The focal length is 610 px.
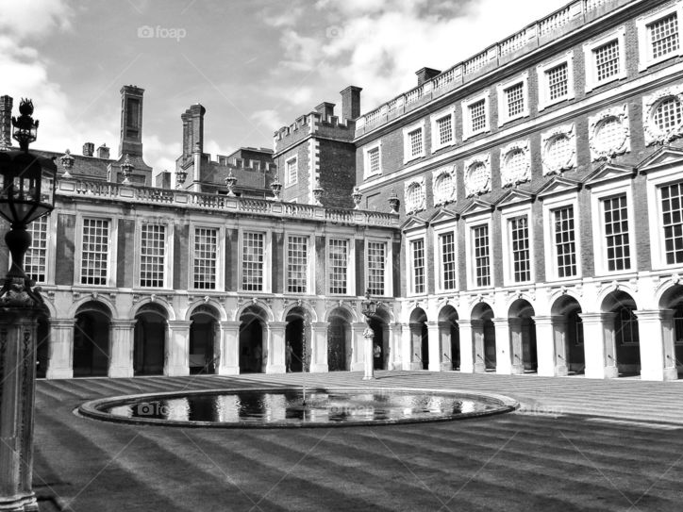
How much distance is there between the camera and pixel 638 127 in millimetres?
29394

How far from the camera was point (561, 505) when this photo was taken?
22.5ft

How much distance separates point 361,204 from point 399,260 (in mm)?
6728

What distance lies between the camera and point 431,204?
1623 inches

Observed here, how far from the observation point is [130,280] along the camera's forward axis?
3435cm

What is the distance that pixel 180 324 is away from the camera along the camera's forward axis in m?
35.0

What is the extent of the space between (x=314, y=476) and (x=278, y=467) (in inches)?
30.5

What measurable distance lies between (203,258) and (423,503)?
31.2 metres

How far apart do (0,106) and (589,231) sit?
39.9 meters

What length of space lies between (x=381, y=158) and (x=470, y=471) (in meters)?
39.1

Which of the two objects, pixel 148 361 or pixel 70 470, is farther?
pixel 148 361

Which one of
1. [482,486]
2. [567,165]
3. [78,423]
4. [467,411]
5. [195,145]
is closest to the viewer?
[482,486]

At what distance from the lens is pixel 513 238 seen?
116 ft

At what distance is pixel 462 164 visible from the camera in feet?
128

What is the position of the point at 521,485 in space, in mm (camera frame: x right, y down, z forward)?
(2295, 2929, 7759)

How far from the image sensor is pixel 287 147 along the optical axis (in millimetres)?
52101

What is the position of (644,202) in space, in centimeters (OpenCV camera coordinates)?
(1406, -248, 2876)

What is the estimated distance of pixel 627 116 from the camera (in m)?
29.8

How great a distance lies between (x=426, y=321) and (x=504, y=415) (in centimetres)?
2594

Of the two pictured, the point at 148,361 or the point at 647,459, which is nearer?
the point at 647,459

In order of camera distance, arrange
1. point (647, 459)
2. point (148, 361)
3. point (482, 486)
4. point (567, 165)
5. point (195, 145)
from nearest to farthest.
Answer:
point (482, 486) < point (647, 459) < point (567, 165) < point (148, 361) < point (195, 145)

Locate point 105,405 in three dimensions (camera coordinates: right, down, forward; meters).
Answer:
(-6.53, 4.14, 16.68)

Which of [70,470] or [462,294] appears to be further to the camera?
[462,294]
